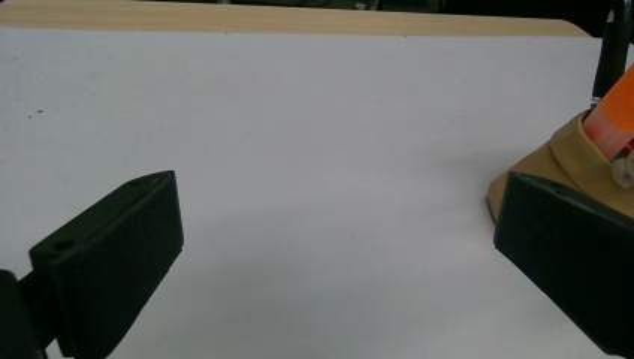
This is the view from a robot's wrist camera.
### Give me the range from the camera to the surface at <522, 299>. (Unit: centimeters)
19.6 centimetres

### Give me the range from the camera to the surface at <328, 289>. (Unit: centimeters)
17.8 centimetres

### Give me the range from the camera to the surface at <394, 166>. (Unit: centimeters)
24.4 centimetres

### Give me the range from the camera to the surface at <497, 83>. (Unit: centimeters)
34.5 centimetres

